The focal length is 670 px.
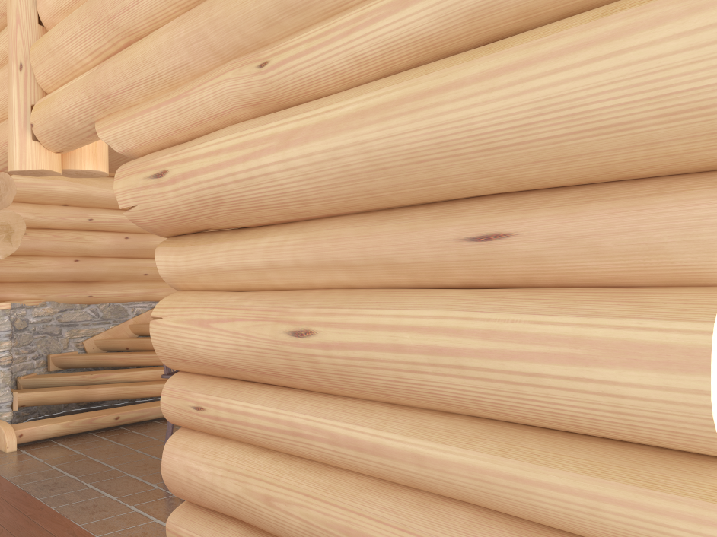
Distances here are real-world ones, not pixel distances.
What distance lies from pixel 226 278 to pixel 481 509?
5.80 ft

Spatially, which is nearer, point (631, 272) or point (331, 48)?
point (631, 272)

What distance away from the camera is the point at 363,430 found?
2579 mm

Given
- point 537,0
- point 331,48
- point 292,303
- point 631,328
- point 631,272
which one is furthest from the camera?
point 292,303

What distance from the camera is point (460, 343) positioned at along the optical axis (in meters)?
2.19

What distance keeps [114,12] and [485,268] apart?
10.4 ft

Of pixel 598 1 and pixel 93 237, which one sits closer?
pixel 598 1

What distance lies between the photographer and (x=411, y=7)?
242cm

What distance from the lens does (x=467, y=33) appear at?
2.33 m

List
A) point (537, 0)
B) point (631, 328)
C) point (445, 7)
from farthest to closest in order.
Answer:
point (445, 7), point (537, 0), point (631, 328)

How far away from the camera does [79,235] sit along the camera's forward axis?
9.04m

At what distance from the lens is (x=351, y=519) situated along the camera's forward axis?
2.57m

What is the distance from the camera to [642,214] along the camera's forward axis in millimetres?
1888

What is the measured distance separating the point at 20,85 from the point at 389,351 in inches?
173

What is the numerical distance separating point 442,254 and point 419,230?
0.49 feet

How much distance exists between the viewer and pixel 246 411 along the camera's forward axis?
313 cm

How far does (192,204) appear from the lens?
344 cm

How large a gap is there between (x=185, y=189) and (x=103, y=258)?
6.42 m

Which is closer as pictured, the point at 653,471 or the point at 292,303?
the point at 653,471

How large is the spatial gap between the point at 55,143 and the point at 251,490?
3.46 metres

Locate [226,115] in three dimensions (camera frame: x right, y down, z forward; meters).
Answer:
(-0.67, -0.77, 3.42)

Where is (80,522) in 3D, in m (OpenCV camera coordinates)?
(-1.96, 1.79, 4.71)

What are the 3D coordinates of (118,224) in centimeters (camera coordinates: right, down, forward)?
(-336, -61, 940)
